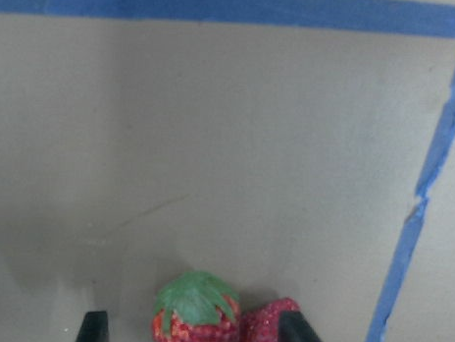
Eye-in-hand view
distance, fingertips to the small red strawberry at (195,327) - 0.015 m
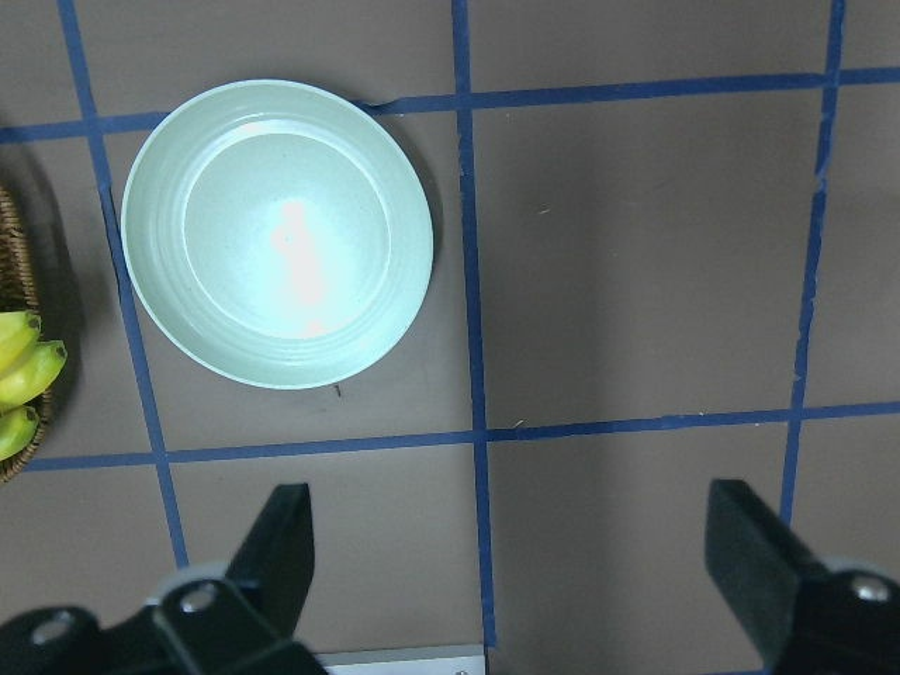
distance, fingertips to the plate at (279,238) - 0.326 m
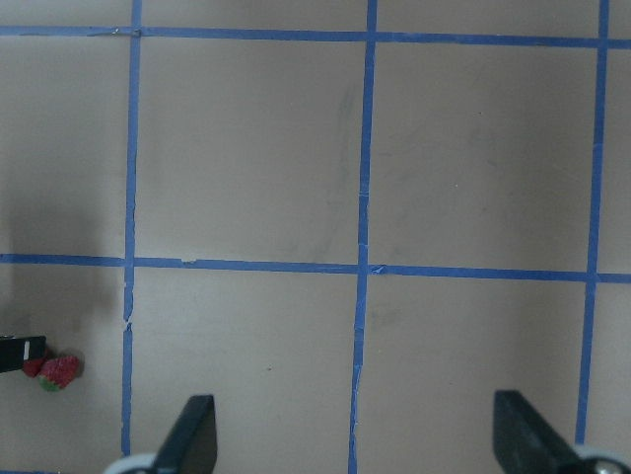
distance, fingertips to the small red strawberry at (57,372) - 0.414 m
